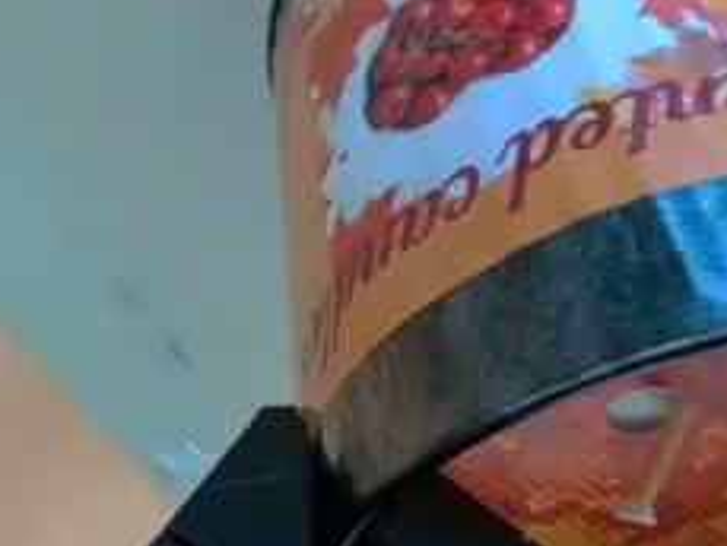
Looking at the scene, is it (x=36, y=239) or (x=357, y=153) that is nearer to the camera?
(x=357, y=153)

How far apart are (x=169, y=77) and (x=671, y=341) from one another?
10.79 inches

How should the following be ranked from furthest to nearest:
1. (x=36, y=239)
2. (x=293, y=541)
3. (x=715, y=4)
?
(x=36, y=239), (x=715, y=4), (x=293, y=541)

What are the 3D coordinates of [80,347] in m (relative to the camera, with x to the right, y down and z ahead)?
(-0.099, 0.026, 0.347)

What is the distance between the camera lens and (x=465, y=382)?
3.20 inches

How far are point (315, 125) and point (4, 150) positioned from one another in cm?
22.9

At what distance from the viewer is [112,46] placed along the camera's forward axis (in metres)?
0.317

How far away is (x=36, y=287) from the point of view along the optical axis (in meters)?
0.334

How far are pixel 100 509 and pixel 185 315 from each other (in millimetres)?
82

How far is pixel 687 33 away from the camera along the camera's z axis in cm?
9.4

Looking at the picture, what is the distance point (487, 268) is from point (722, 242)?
0.69 inches

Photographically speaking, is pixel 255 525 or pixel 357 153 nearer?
pixel 255 525

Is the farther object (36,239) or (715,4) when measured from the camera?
(36,239)

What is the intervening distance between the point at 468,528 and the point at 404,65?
48 millimetres

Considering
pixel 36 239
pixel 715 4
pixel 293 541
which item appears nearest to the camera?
pixel 293 541

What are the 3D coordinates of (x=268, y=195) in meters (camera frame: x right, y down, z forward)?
(-0.034, -0.027, 0.355)

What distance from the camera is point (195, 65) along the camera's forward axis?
0.330 metres

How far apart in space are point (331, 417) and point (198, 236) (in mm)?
265

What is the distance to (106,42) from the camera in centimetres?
31.6

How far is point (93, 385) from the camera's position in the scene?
0.354m

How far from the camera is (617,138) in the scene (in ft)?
0.289

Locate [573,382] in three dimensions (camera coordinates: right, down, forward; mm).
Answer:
(15, 8, 77)

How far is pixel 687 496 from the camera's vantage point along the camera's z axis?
120 millimetres
